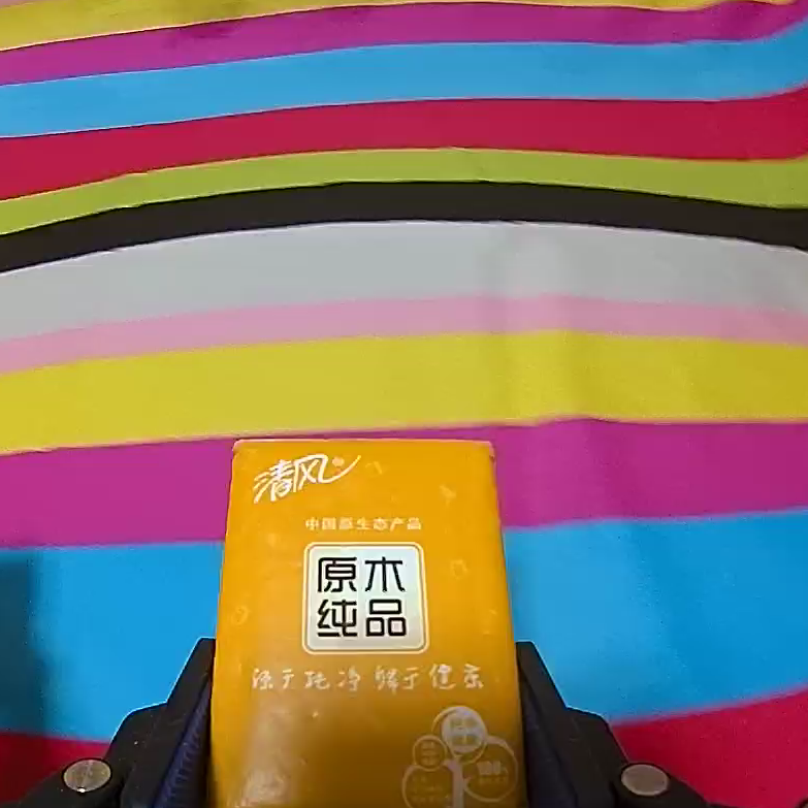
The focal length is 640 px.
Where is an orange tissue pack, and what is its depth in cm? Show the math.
Location: (364, 660)
Edge pixels: (217, 639), (512, 639)
Apparent span = 512 - 217 = 295 px
Actual span ≈ 4.7 cm
Depth = focal length × actual span / apparent span = 640 × 4.7 / 295 = 10.2 cm
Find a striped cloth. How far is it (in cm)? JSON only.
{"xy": [640, 204], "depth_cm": 29.5}
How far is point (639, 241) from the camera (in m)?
0.273
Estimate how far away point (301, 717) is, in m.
0.089
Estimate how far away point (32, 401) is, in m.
0.230
